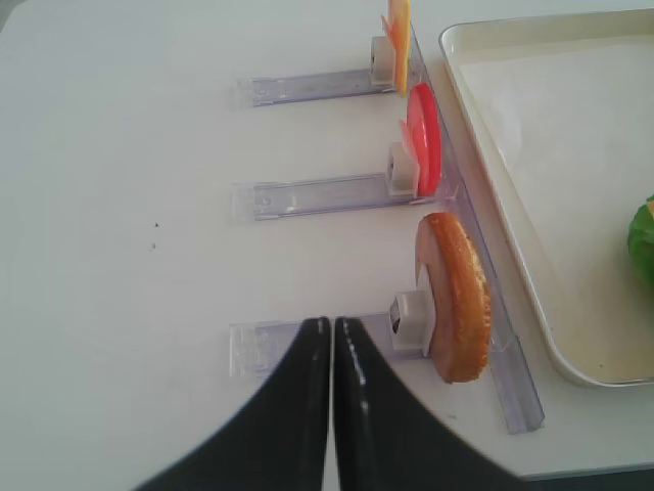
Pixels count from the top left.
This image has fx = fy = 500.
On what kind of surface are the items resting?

The items are resting on a plain white tabletop.

Range to point (428, 172)? Report lengths in cm. Format: JSON

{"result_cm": 35}

Which is the more distant of point (406, 460) and point (296, 247)? Format: JSON

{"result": "point (296, 247)"}

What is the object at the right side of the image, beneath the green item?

A shallow cream-coloured tray.

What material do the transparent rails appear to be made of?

They appear to be made of clear plastic.

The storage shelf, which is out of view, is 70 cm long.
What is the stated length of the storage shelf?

70 cm.

How far off is the bare white table seen at (122, 205) from whoever took this picture? Report lengths in cm. Format: JSON

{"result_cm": 38}

Say how far point (69, 213) is from the bare white table seen at (122, 205). Report lengths in cm. Format: JSON

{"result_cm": 4}

